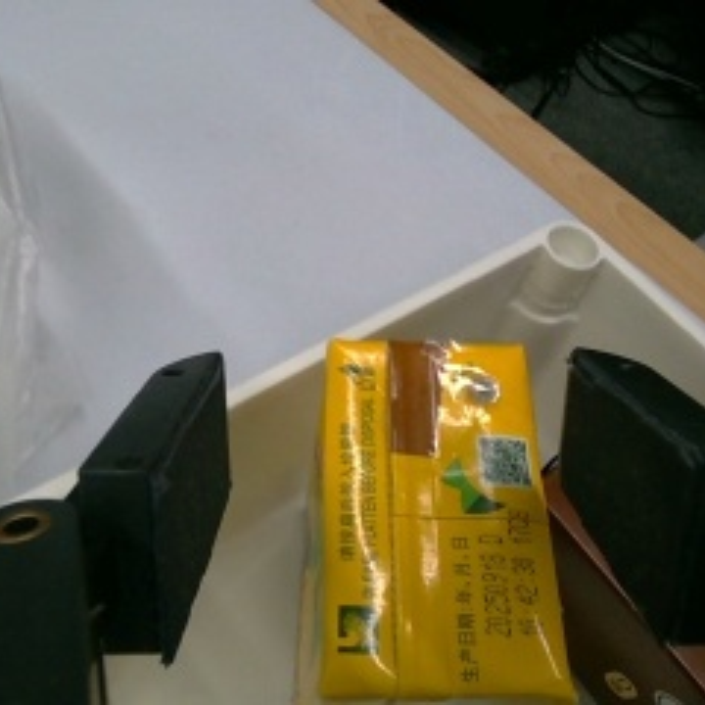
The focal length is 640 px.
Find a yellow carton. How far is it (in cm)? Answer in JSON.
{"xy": [433, 594], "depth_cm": 10.1}
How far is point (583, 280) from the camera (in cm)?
19.0
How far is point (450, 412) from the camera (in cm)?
11.9
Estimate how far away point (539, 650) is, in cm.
9.9
